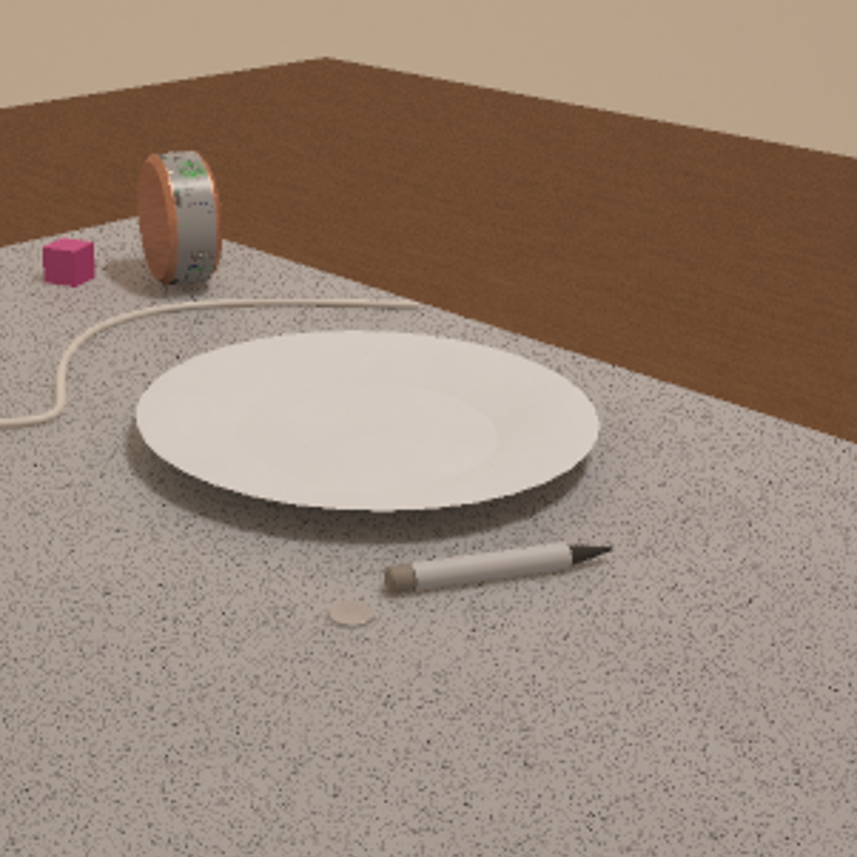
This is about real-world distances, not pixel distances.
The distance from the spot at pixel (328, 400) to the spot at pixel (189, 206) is 20.6 centimeters.
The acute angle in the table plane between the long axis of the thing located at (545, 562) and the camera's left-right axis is 21°.
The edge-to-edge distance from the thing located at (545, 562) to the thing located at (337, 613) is 1.3 centimeters.
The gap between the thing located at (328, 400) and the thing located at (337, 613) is 5.6 centimeters.
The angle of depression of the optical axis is 23°.
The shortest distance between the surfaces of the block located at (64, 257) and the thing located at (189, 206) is 3.4 centimeters.
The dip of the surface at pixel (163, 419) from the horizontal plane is 12°.
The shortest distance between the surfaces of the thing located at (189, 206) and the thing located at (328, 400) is 12.4 centimeters.
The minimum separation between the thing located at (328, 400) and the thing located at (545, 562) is 3.4 centimeters.
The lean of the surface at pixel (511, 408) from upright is 72°.
